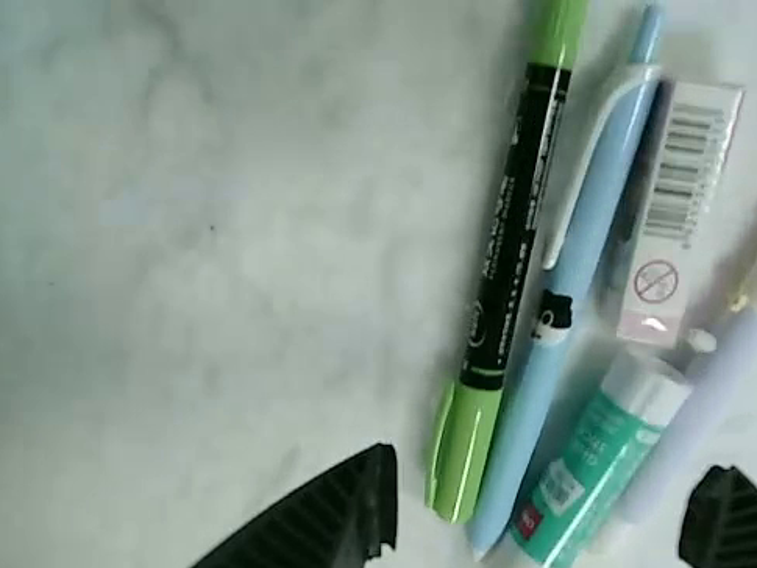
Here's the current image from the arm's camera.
Please estimate how far the blue pen located at 573,250 lies from the small boxed eraser located at 681,156.
a. 7.5 cm b. 3.3 cm c. 5.0 cm d. 2.2 cm
-> b
I need the width of the small boxed eraser located at 681,156. [cm]
-> 2.0 cm
Report the longest visible dimension of the small boxed eraser located at 681,156.
a. 6.3 cm b. 3.4 cm
-> a
